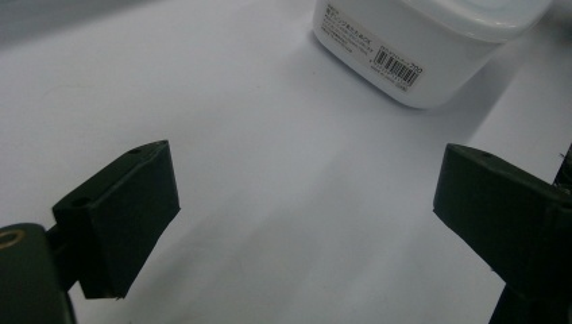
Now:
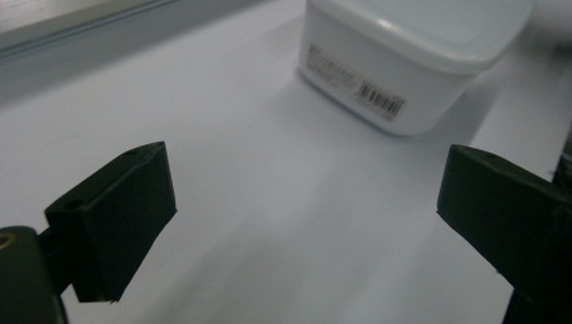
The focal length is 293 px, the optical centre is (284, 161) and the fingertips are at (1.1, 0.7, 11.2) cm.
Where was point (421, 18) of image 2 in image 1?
out of view
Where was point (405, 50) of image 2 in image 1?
[431, 13]
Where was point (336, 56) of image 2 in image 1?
[355, 18]
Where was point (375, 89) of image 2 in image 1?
[393, 56]
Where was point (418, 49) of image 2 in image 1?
[446, 11]
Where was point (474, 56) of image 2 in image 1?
[503, 22]
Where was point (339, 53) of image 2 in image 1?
[358, 14]
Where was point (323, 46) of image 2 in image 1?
[341, 7]
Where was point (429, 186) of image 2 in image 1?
[435, 168]
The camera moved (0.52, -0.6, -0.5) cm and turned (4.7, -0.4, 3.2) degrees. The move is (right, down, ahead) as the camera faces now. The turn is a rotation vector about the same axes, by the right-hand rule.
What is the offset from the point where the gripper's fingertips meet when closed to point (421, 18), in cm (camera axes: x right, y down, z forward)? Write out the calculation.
Match in image 1: out of view, so can't triangulate
Depth by eye ≈ 14.8 cm
Right of the camera = (x - centre x) * depth / focal length = (421 - 284) * 14.8 / 293 = 6.9 cm
Down from the camera = (y - centre y) * depth / focal length = (18 - 161) * 14.8 / 293 = -7.2 cm
From the fingertips = (right, down, depth) - fingertips = (6.9, -7.2, 14.8) - (1.1, 0.7, 11.2) = (5.8, -7.9, 3.6) cm
Would the fingertips close on that exact spot? no
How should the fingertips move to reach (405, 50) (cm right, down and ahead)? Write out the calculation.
Match in image 1: (431, 13)
Lens distortion: small
With the camera's turn undone = (431, 13) rotated by (-4.7, 0.4, -3.2) degrees = (420, 34)
Disparity in y = 34 - 50 = -16 px
Pixels from centre = 34 - 161 = -127 px
Depth = (focal length * move down - pixels from centre * move ahead) / disparity = (293 * (-0.6) - (-127) * (-0.5)) / (-16) = (-175.8 - 63.5) / (-16) = -239.3 / (-16) = 15.0 cm
Right of the camera = (x - centre x) * depth / focal length = (405 - 284) * 15.0 / 293 = 6.2 cm
Down from the camera = (y - centre y) * depth / focal length = (50 - 161) * 15.0 / 293 = -5.7 cm
From the fingertips = (right, down, depth) - fingertips = (6.2, -5.7, 15.0) - (1.1, 0.7, 11.2) = (5.1, -6.4, 3.8) cm
Would the fingertips close on that exact spot? no
